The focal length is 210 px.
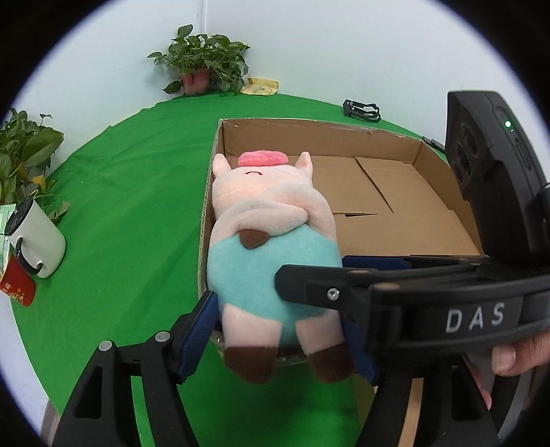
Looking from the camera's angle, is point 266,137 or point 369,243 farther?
point 266,137

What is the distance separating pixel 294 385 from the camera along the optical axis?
14.7 cm

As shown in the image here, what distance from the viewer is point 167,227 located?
0.25 metres

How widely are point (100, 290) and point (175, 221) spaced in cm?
13.6

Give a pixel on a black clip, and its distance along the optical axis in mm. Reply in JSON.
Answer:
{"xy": [361, 110], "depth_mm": 664}

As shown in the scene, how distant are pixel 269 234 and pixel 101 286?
0.22m

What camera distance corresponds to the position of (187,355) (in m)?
0.07

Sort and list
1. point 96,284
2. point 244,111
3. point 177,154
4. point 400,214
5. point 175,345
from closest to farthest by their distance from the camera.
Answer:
point 175,345 < point 96,284 < point 400,214 < point 177,154 < point 244,111

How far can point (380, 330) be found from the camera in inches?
2.21

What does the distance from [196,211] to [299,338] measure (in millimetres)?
227

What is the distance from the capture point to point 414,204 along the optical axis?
0.31 meters

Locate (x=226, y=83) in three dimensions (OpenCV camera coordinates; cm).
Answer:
(-21.0, -66.2, 71.7)

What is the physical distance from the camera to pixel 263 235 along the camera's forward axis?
0.12 meters

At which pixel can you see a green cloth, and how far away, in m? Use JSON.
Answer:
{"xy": [131, 193], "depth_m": 0.292}

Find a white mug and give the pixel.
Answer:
(38, 241)

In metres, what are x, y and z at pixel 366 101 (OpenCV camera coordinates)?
(0.380, -0.568, 0.690)

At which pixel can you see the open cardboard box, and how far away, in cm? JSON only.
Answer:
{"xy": [395, 193], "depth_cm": 32.0}

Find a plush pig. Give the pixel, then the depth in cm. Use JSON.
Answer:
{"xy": [268, 220], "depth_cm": 12.0}

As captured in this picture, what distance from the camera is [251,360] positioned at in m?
0.09

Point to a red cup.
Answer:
(17, 289)

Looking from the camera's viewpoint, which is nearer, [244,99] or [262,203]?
[262,203]

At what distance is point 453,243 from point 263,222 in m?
0.33

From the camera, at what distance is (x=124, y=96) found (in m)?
0.55
